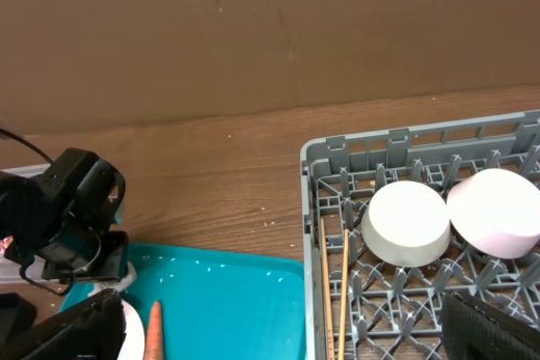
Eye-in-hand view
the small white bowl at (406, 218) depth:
17 inches
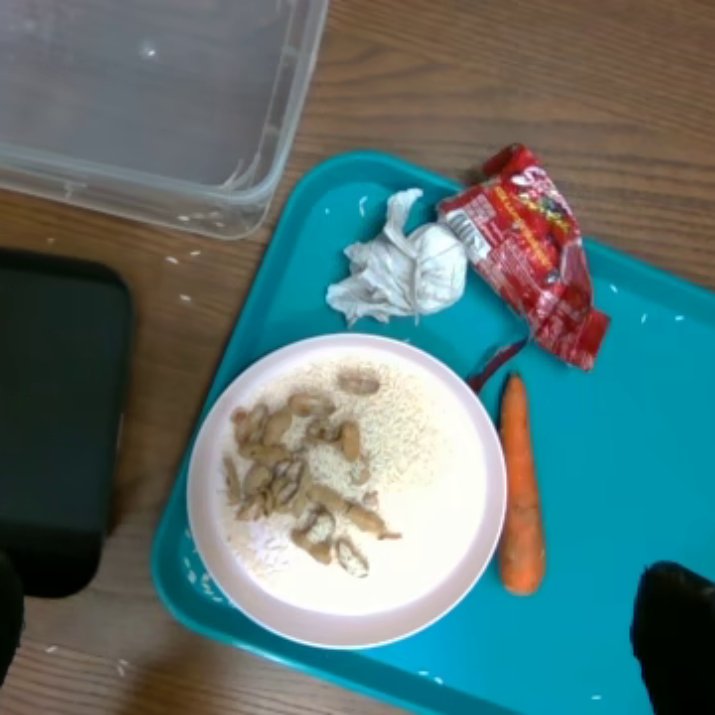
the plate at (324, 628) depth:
15 inches
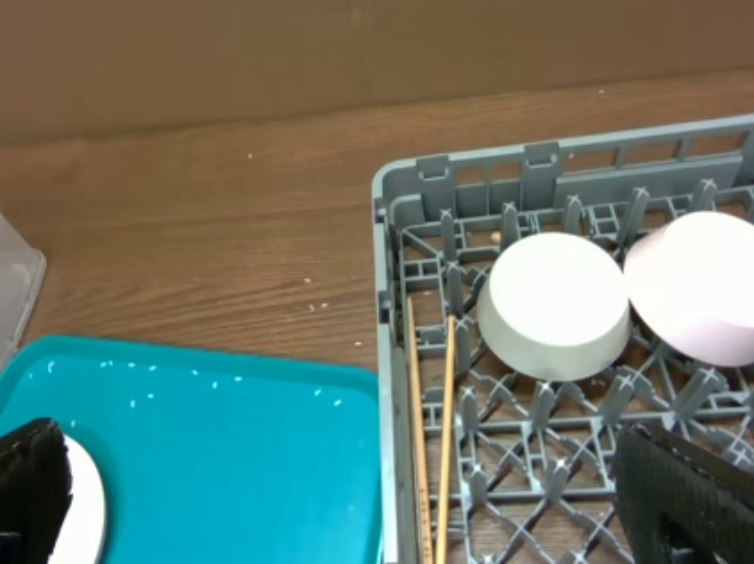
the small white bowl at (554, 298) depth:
17 inches
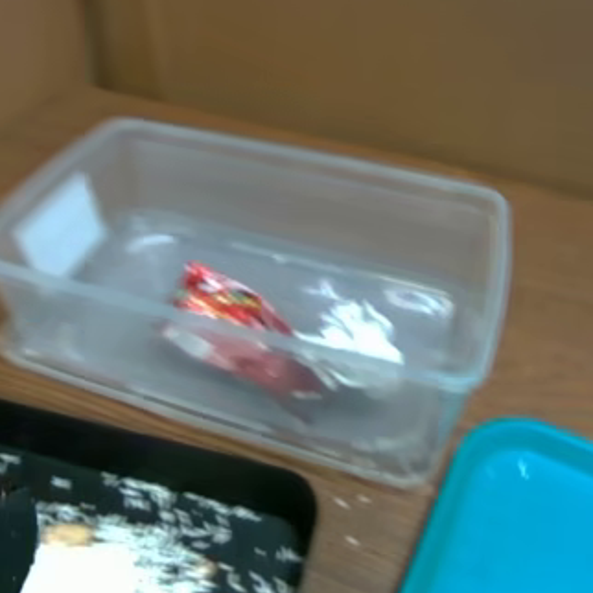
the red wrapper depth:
17 inches
